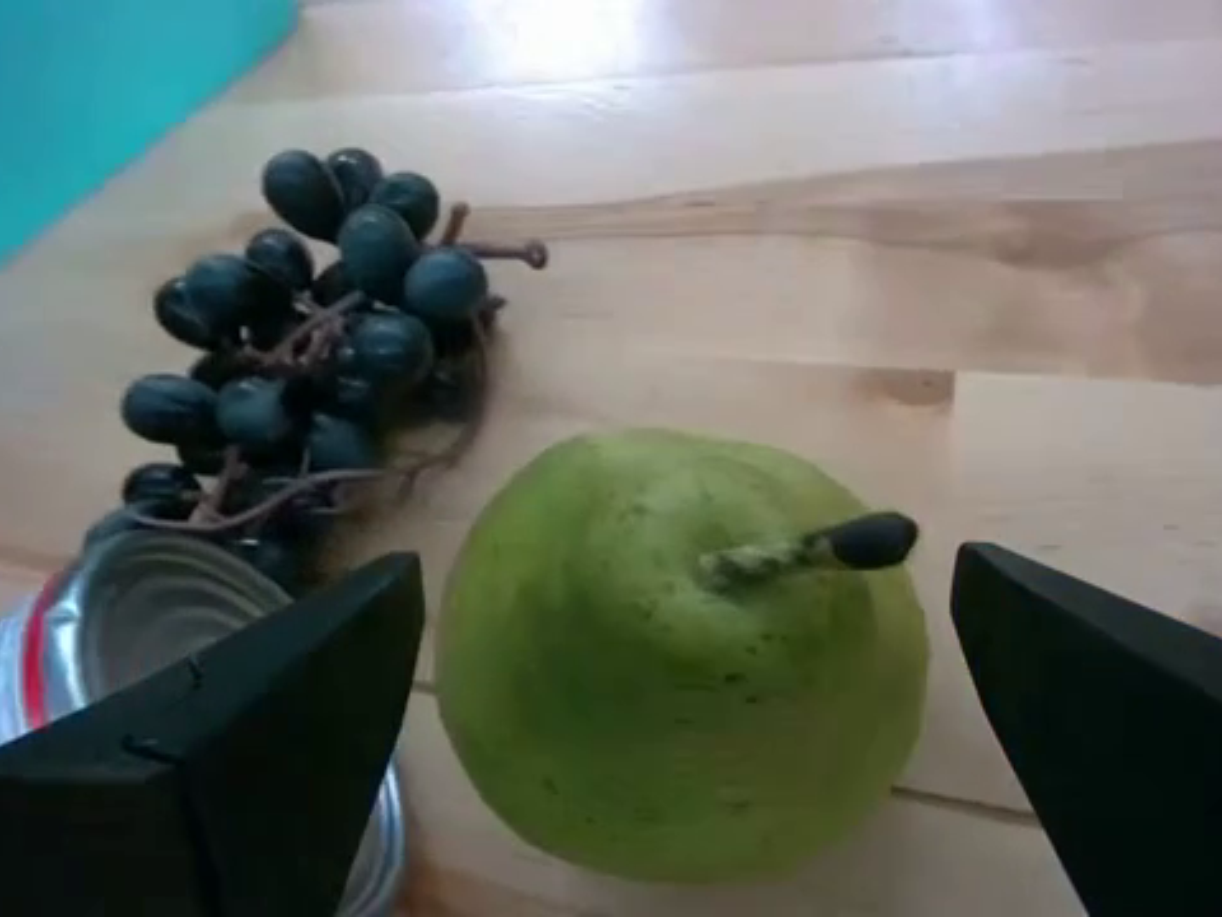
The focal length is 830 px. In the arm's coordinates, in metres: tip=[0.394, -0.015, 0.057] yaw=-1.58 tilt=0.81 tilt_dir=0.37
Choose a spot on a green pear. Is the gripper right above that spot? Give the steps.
Green pear: pixel (673, 668)
Spot straight below the gripper: (710, 592)
Gap right in the picture ≈ -0.001 m
Gap up in the picture ≈ -0.011 m
Picture right, in the arm's axes = (cos(yaw), sin(yaw)) = (cos(-1.58), sin(-1.58)) = (-0.009, -1.000)
Picture up, in the arm's axes = (-sin(yaw), cos(yaw)) = (1.000, -0.009)
Move = gap right × picture right + gap up × picture up = -0.001 × (-0.009, -1.000) + (-0.011) × (1.000, -0.009) = (-0.011, 0.001) m
New position = tip + move = (0.394, -0.015) + (-0.011, 0.001) = (0.383, -0.014) m
Distance to move = √((-0.011)² + 0.001²) = 0.011 m
Lined up (within 0.02 m)? 0.011 < 0.02, so yes
